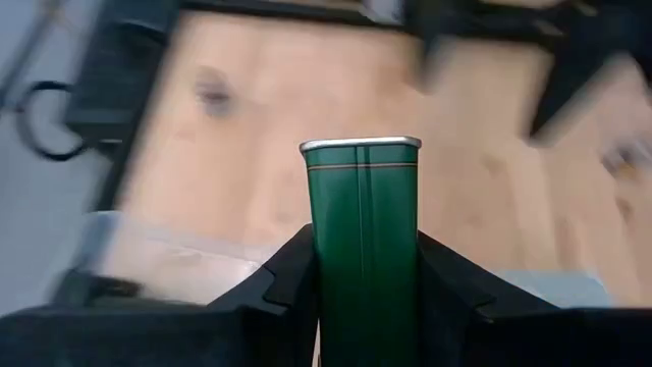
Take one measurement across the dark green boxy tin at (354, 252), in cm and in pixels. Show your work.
True span ≈ 2.5 cm
Opposite edges: (318, 254), (416, 250)
Span in the image = √((416 - 318)² + (254 - 250)²) = 98 px
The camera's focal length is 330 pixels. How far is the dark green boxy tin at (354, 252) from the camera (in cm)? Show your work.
Distance from the camera = focal length · true span / span in the image = 330 · 2.5 / 98 = 8.4 cm
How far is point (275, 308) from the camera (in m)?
0.057
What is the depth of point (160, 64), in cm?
45.5
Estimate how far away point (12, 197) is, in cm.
132.4
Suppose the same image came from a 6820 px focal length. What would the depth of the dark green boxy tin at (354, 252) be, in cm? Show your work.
Distance from the camera = focal length · true span / span in the image = 6820 · 2.5 / 98 = 174.0 cm
